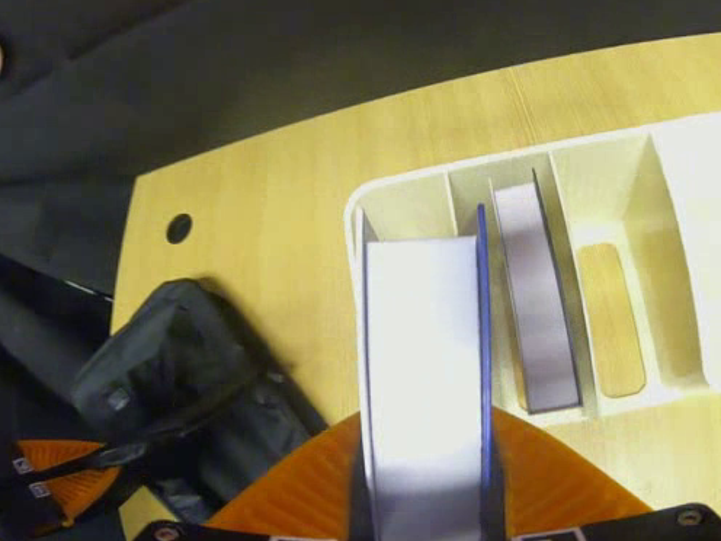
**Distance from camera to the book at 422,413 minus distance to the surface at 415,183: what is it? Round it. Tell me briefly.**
Approximately -23 cm.

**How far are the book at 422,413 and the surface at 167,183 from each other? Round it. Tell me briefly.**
About 76 cm, straight-line.

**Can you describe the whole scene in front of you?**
Your orange gripper fingers are holding a book with a blue cover on one side above a light wooden table. Beneath it is a cream-coloured organizer with several compartments, one of which holds another book. Black equipment sits on the left, and the area beyond the table is dark.

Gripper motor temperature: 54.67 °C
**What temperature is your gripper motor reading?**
54.67 °C

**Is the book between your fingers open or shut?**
The book is shut.

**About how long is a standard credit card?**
A standard credit card is about 8.6 centimetres long.

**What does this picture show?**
A gripper with orange fingers is holding a book over a cream-coloured divided organizer on a wooden table.

